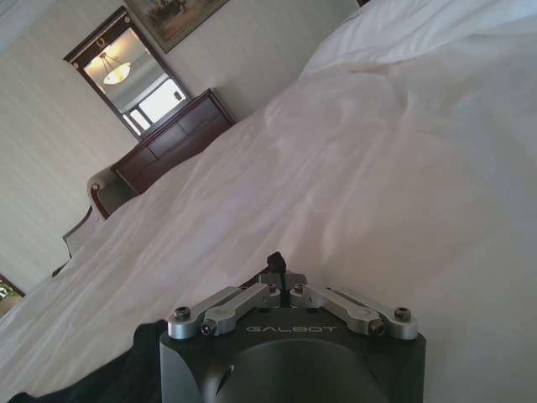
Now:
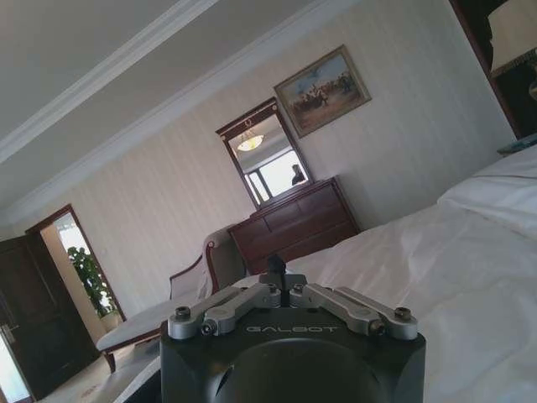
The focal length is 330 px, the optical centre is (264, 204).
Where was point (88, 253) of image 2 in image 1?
out of view
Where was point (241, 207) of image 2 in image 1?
[120, 142]
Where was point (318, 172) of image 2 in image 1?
[194, 87]
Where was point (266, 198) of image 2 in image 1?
[147, 127]
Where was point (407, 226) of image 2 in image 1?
[271, 103]
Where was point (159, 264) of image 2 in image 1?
[44, 226]
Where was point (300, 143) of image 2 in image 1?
[167, 58]
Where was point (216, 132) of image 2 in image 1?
[65, 59]
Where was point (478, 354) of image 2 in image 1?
[304, 150]
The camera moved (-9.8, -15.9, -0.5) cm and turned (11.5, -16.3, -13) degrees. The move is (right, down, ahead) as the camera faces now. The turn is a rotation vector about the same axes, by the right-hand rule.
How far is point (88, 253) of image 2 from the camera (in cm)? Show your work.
In image 1: out of view, so can't triangulate
Estimated depth ≈ 443.0 cm
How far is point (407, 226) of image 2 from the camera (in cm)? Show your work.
In image 1: (271, 103)
Lens distortion: small
With the camera's turn undone = (271, 103) rotated by (-11.5, 16.3, 13) degrees = (381, 183)
Parallax in y = 183 - 226 = -43 px
Pixels from centre = 183 - 204 = -21 px
Depth = (focal length × move down - pixels from centre × move ahead) / parallax = (330 × (-15.9) - (-21) × (-0.5)) / (-43) = (-5247 - 10.5) / (-43) = -5257.5 / (-43) = 122.3 cm
